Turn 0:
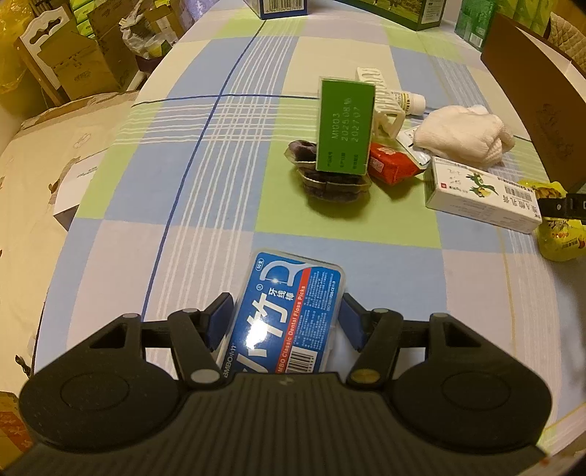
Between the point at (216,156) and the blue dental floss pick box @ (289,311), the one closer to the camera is the blue dental floss pick box @ (289,311).
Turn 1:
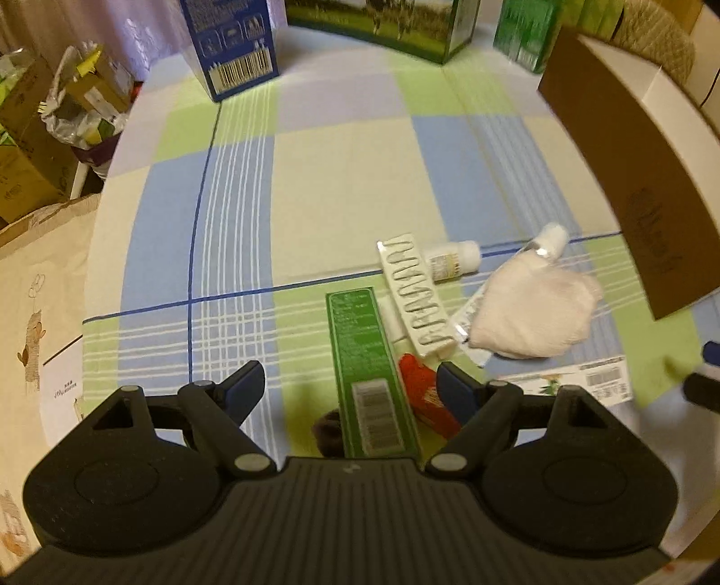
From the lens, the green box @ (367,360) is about 0.16 m away.
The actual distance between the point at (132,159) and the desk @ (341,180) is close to 0.26 m.
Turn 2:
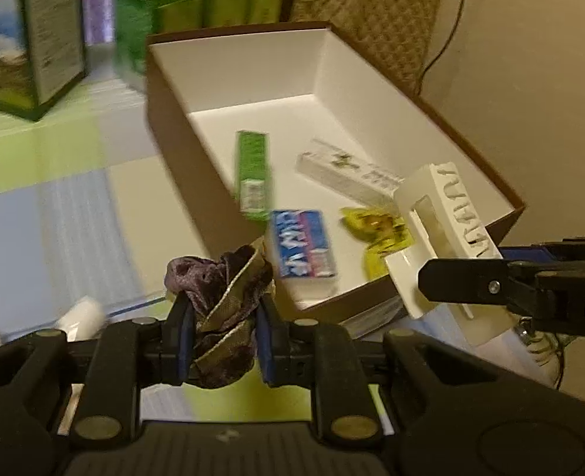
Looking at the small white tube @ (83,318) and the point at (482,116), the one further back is the point at (482,116).
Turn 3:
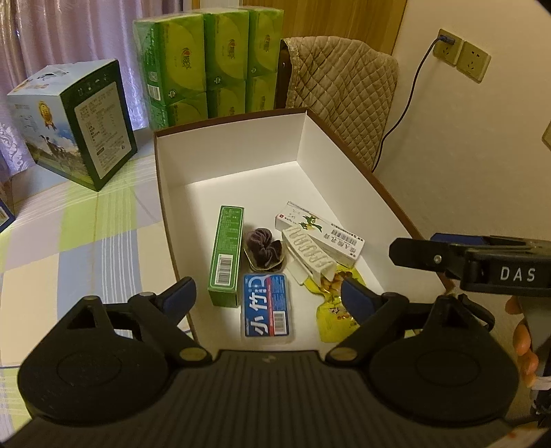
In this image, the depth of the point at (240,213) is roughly 0.32 m.
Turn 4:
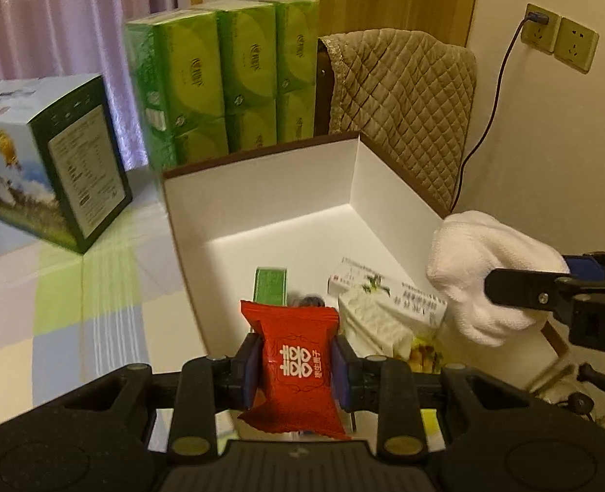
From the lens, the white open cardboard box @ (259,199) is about 0.44 m away.
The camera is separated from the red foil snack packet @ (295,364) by 0.14 m.
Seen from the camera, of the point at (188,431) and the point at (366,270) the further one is the point at (366,270).
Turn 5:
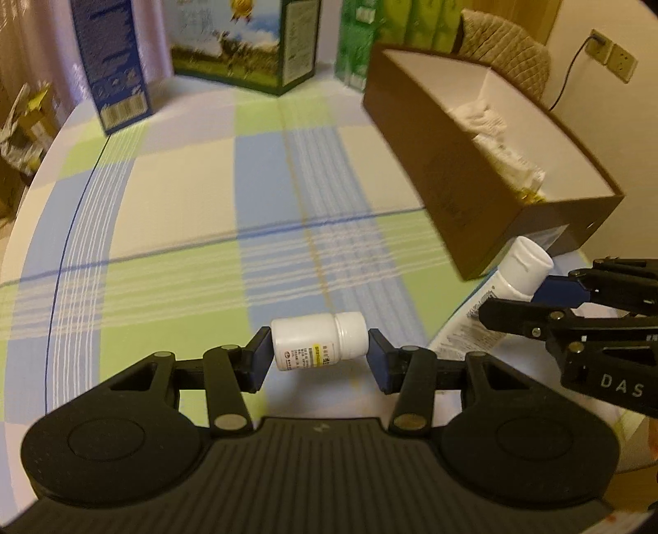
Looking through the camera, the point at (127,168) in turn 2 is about 0.45 m away.
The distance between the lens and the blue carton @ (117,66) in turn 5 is 0.31 m.
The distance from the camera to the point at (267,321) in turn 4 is 0.15 m.
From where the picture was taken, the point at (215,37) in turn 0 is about 0.37 m away.
